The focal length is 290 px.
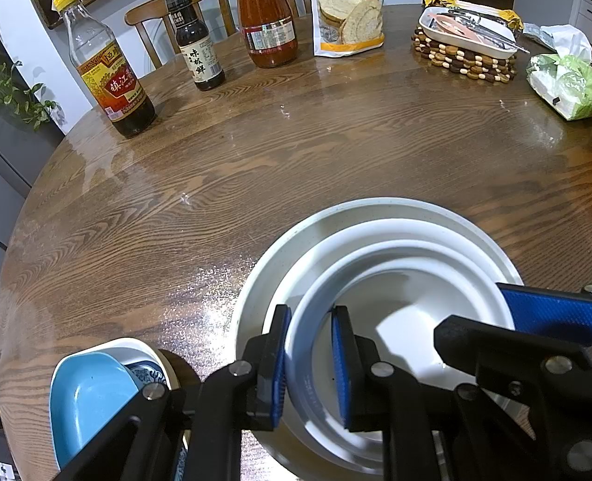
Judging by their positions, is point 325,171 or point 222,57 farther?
point 222,57

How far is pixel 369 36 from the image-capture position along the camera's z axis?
310 millimetres

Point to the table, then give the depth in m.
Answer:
[360, 147], 0.241 m

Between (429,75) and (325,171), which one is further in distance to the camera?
(429,75)

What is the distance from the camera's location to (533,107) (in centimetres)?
23.7

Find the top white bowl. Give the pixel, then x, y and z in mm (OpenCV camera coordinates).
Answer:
[400, 310], at (50, 34, 128)

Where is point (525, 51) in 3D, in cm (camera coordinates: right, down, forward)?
(29.5, -25.2, 21.8)

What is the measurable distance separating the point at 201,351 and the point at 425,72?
0.388 m

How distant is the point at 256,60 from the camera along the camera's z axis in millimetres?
342

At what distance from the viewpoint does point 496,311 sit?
0.085 meters

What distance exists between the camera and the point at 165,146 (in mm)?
304

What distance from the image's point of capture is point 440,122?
9.52 inches

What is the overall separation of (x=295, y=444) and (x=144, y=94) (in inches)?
16.47

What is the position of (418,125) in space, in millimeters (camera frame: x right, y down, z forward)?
(118, -113, 244)

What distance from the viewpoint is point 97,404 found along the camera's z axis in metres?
0.154

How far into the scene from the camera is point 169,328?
19.1 cm

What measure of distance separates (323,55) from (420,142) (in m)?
0.215

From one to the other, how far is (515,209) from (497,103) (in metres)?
0.166

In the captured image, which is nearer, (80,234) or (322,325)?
(322,325)
